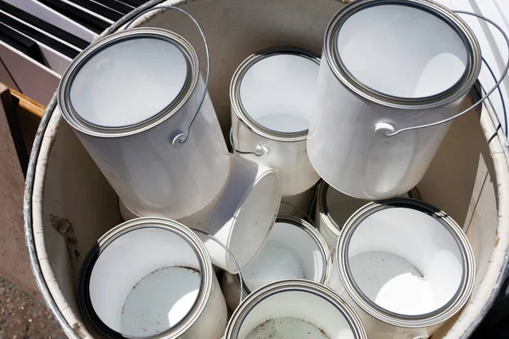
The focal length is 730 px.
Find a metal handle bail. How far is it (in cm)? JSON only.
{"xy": [186, 133], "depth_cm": 79.6}
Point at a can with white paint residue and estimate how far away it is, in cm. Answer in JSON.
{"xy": [276, 113], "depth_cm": 110.6}
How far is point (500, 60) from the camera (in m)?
0.91
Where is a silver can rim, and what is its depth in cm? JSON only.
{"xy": [106, 44], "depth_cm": 85.1}
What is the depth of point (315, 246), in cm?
102.4
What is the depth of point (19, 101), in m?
1.00
